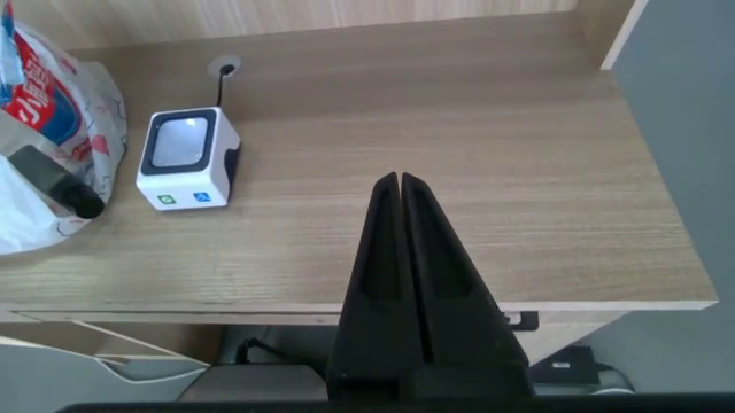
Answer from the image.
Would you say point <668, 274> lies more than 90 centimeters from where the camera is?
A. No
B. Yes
A. No
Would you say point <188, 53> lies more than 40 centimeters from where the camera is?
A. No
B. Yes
B. Yes
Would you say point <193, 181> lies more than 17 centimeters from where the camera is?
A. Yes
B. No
A. Yes
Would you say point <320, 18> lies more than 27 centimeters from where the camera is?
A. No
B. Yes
B. Yes
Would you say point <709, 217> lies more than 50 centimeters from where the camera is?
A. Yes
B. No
A. Yes
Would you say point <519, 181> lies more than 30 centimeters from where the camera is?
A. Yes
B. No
A. Yes
